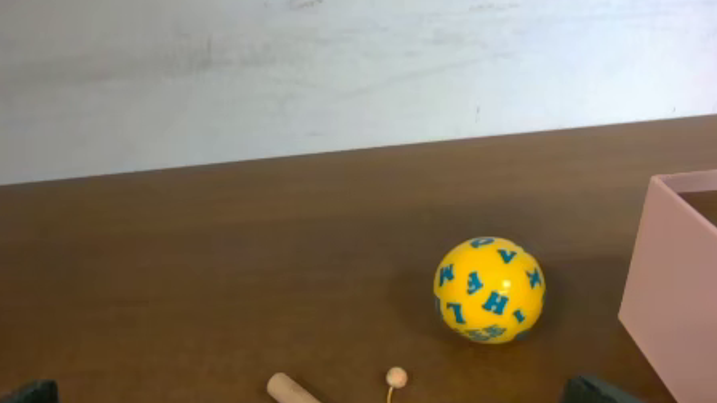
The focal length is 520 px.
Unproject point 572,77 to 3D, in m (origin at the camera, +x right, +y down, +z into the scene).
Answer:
(0.244, -0.142, 0.621)

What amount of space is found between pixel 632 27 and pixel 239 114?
0.454 m

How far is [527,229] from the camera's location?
0.460 meters

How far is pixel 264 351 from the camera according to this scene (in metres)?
0.352

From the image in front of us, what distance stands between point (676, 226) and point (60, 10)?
61.5 centimetres

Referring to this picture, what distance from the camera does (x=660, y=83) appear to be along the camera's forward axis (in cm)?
62.8

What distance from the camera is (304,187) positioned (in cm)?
56.5

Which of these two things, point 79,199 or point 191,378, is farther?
point 79,199

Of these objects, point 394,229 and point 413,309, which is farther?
point 394,229

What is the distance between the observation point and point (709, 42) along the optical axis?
24.02 inches

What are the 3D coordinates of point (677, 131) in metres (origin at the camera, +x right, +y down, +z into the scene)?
(0.356, -0.077, 0.610)

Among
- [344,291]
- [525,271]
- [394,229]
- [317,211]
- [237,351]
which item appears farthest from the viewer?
[317,211]

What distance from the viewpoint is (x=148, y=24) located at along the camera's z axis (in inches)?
22.53

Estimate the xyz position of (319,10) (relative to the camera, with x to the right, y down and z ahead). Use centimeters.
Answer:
(-4.4, -21.0, 57.6)

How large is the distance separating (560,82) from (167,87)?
18.09 inches

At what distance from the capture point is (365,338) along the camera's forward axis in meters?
0.356

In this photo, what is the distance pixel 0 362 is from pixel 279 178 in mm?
324

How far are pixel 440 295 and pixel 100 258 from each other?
0.327 metres

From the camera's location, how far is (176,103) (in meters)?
0.611

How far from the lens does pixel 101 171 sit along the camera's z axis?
2.116 ft

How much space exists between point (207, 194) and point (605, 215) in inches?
15.72

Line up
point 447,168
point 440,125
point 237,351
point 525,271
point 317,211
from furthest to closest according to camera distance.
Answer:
point 440,125 > point 447,168 > point 317,211 > point 237,351 > point 525,271

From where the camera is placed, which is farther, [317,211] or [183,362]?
[317,211]
